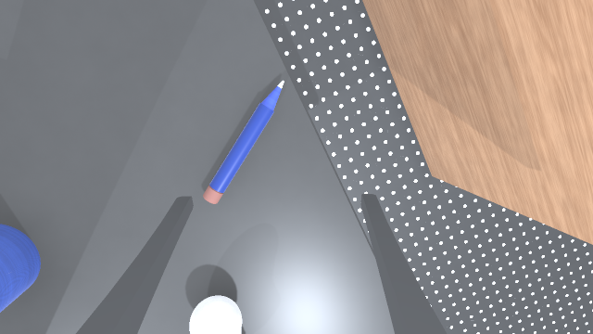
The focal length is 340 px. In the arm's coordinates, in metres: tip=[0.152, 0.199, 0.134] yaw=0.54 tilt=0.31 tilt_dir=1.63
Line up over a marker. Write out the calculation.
Marker: at (242, 147)
Going straight down, the gripper lands at: (260, 141)
Error right in the image: about -0.016 m
Error up in the image: about -0.002 m
Image right, in the arm's axes = (cos(yaw), sin(yaw)) = (cos(0.54), sin(0.54)) = (0.858, 0.514)
Image up, in the arm's axes = (-sin(yaw), cos(yaw)) = (-0.514, 0.858)
Move = error right * image right + error up * image up = -0.016 * (0.858, 0.514) + (-0.002) * (-0.514, 0.858) = (-0.013, -0.010) m
New position = tip + move = (0.152, 0.199) + (-0.013, -0.010) = (0.139, 0.189) m
Distance to move = sqrt((-0.013)^2 + (-0.010)^2) = 0.016 m
Lined up before the move (within 0.02 m)? 0.016 < 0.02, so yes
